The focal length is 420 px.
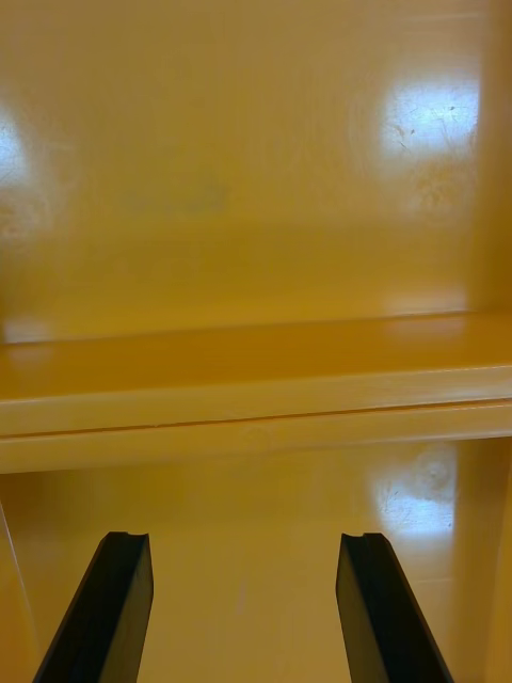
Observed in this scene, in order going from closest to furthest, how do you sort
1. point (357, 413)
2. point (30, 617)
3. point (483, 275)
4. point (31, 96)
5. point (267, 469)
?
point (357, 413), point (31, 96), point (483, 275), point (267, 469), point (30, 617)

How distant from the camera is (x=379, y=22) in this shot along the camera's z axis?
0.597ft

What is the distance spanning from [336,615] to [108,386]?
0.229 metres

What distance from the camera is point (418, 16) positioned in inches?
7.16

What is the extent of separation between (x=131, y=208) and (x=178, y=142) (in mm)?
38

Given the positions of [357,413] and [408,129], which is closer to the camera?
[357,413]

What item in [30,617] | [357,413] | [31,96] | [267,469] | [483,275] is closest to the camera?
[357,413]

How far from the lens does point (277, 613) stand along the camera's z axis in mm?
274

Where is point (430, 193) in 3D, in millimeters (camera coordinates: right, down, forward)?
(89, -72, 203)

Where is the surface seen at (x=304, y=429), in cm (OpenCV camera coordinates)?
(2.3, 3.4, 16.5)

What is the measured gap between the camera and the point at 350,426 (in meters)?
0.165

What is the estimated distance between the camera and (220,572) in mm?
263

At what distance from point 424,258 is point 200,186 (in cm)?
11.7

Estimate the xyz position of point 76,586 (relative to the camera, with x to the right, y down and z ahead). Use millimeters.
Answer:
(-108, 155, 263)

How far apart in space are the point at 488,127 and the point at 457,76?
0.091ft

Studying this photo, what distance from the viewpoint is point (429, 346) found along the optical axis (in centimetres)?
18.3

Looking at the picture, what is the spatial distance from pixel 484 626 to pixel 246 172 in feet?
1.090

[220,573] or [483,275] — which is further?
[220,573]

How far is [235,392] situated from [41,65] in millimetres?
166

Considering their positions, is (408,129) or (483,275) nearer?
(408,129)

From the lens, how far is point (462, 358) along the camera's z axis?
0.558 ft

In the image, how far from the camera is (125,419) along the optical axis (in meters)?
0.162

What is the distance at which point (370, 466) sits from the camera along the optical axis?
0.246 meters
